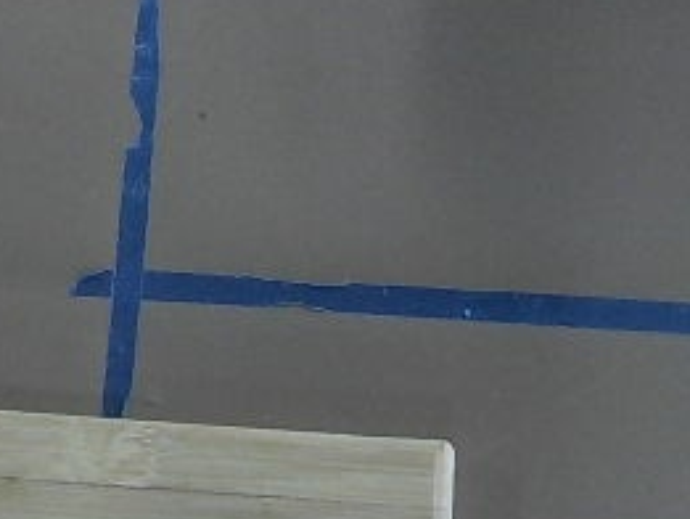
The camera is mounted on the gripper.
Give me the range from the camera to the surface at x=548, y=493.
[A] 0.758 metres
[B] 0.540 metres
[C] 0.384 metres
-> C
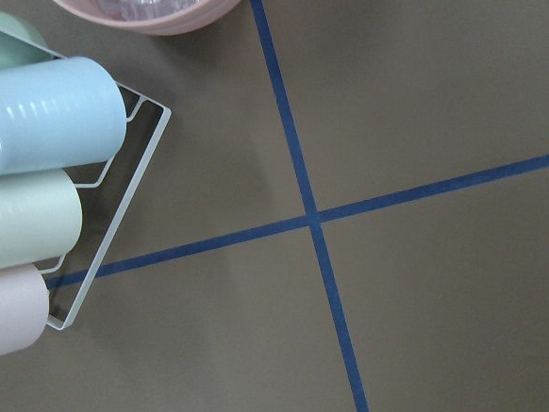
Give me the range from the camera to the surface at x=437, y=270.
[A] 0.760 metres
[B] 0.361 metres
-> B
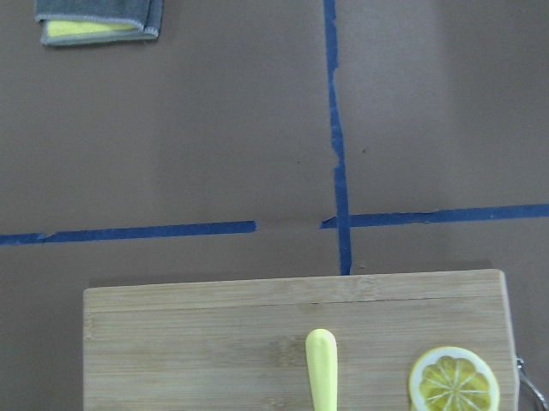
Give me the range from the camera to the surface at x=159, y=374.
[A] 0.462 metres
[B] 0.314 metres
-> B
